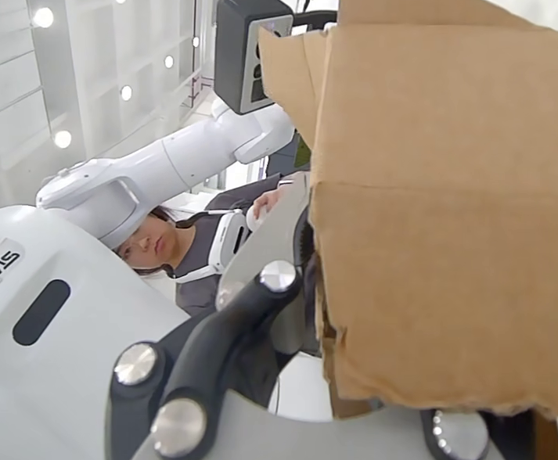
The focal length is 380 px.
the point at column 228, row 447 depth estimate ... 6.4 centimeters
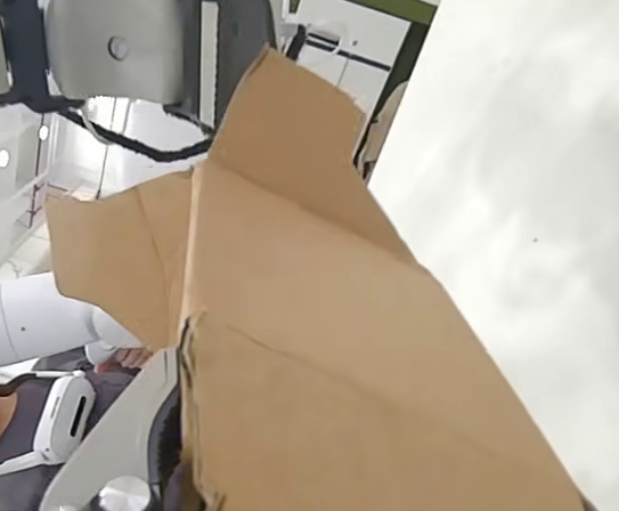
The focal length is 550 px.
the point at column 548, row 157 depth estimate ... 35.0 centimeters
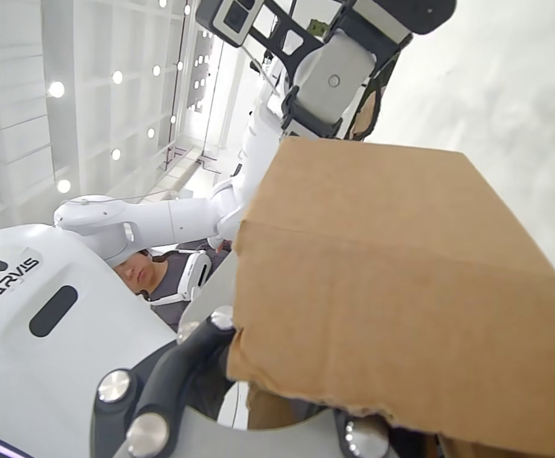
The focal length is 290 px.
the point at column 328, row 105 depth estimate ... 22.5 centimeters
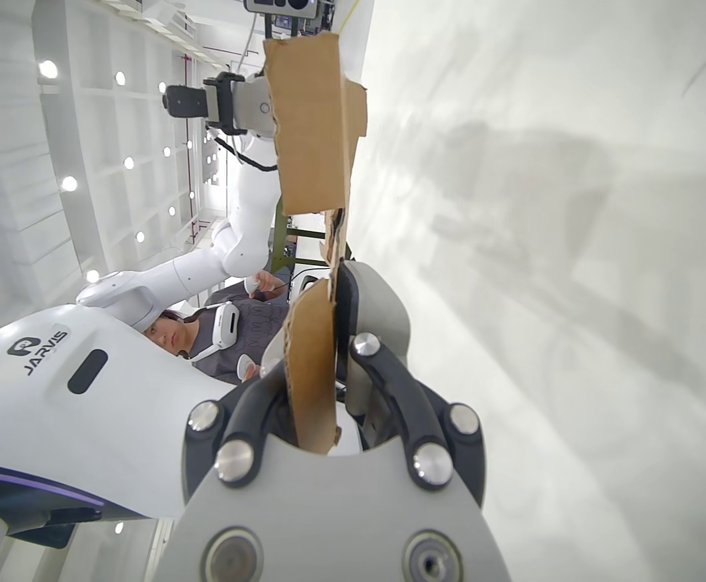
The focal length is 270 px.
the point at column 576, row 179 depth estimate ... 14.1 centimeters
